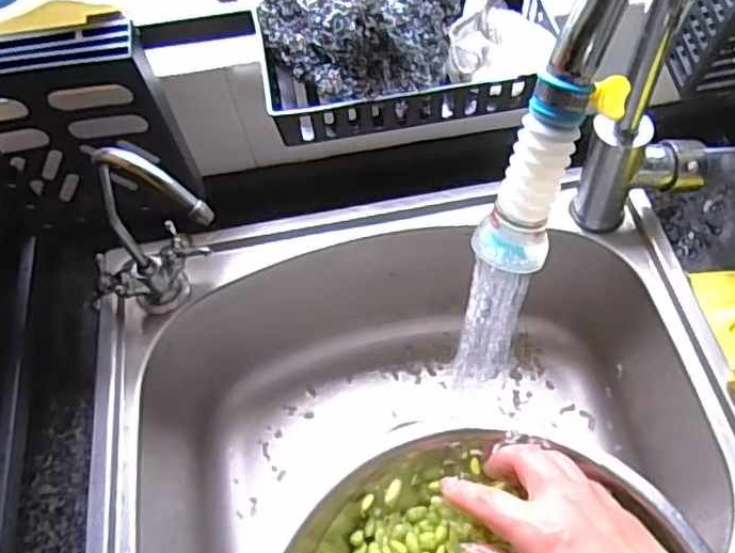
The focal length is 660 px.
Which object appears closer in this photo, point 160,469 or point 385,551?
point 385,551

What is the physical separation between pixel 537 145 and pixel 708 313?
0.311 meters

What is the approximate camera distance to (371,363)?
0.727m

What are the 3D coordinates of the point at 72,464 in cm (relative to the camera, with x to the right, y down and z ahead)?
(-21.9, 14.0, 51.4)

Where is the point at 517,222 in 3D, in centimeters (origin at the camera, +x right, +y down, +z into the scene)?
(7.9, -2.8, 34.1)

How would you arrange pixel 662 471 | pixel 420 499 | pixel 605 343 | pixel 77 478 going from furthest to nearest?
1. pixel 605 343
2. pixel 662 471
3. pixel 77 478
4. pixel 420 499

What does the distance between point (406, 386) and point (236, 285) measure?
0.230 metres

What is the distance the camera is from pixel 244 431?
0.695 meters

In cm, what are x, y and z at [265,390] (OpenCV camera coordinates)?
(-10.5, 11.7, 69.8)

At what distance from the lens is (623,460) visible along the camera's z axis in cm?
64.6

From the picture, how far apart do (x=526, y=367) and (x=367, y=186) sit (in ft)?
0.869

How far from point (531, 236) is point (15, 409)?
1.230 feet

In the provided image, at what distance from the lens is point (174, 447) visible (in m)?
0.596

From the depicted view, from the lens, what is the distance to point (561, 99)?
30.2 cm

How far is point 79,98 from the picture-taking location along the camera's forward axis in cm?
41.3

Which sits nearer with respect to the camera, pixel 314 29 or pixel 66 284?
pixel 314 29

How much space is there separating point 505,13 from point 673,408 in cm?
34.9

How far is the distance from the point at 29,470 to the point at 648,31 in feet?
1.759

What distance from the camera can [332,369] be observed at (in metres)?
0.721

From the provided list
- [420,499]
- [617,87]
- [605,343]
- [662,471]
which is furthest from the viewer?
[605,343]

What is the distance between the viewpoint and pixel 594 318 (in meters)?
0.686

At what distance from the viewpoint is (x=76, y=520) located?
49.5 cm

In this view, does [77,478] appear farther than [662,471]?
No
